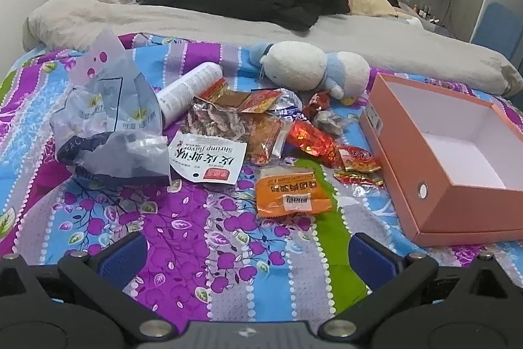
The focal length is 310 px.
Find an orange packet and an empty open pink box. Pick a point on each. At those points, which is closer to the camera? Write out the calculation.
Orange packet: pixel (293, 193), depth ≈ 39.7 cm
Empty open pink box: pixel (488, 212), depth ≈ 34.0 cm
Depths: 34.0 < 39.7
Answer: empty open pink box
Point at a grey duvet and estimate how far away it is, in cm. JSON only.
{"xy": [208, 21], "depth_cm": 78.9}
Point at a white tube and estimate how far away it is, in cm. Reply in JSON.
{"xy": [189, 90], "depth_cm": 54.3}
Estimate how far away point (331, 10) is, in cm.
100.3
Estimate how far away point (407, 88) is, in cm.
55.3
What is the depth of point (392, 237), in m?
0.382
